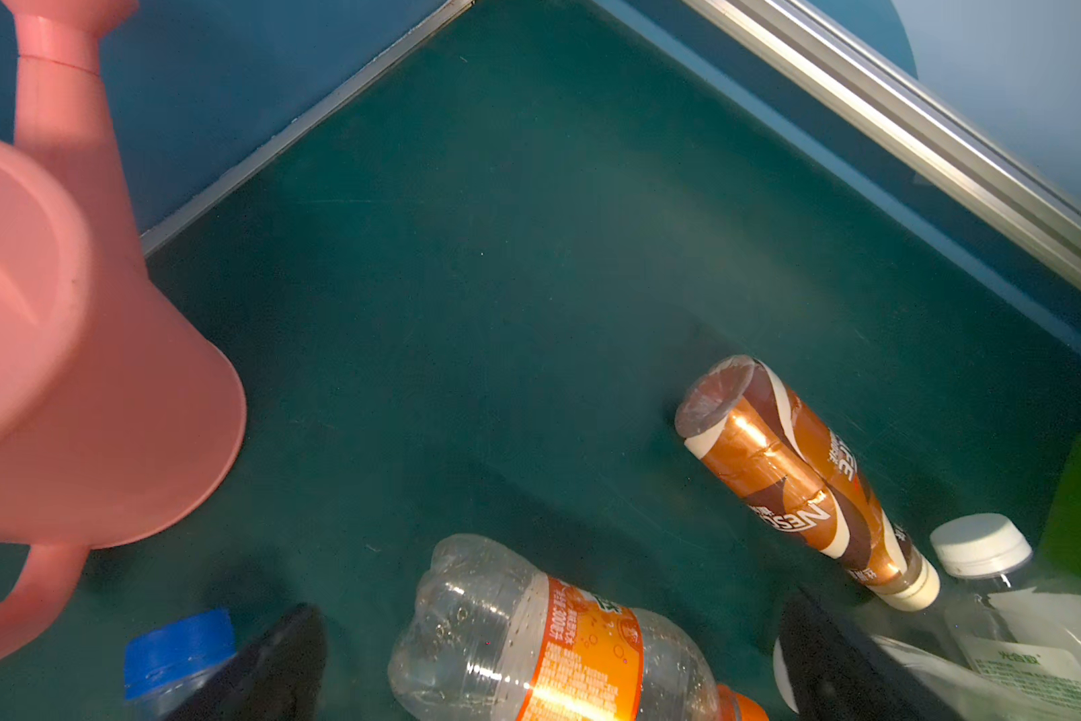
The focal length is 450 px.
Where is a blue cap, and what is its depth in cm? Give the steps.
Position in the image: (193, 643)
Edges: (165, 626), (185, 676)
Size in pixels = sqrt((185 - 165)^2 + (676 - 626)^2) = 54 px
True size: about 1.7 cm
Depth = focal length * true size / size in pixels = 450 * 1.7 / 54 = 14.2 cm
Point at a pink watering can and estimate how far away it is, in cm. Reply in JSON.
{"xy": [76, 403], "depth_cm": 11.4}
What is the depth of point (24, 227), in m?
0.111
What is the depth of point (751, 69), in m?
0.362
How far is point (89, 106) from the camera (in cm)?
15.3
